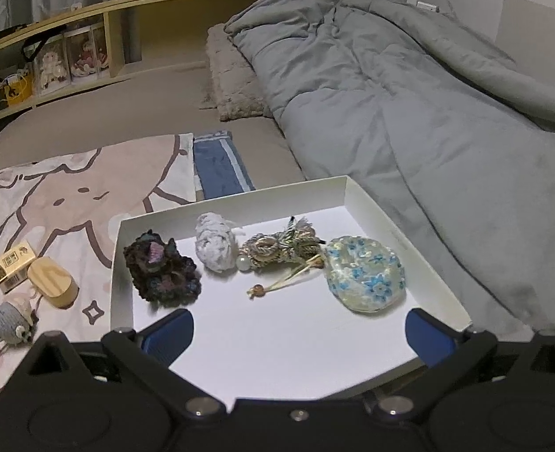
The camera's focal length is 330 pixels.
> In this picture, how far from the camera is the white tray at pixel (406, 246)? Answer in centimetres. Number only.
34.4
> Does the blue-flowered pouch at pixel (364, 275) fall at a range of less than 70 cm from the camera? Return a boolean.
True
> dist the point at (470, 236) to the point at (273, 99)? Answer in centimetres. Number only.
49.9
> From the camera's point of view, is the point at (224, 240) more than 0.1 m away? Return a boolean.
True
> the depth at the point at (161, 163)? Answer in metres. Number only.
0.554
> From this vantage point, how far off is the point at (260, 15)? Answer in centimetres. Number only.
69.1
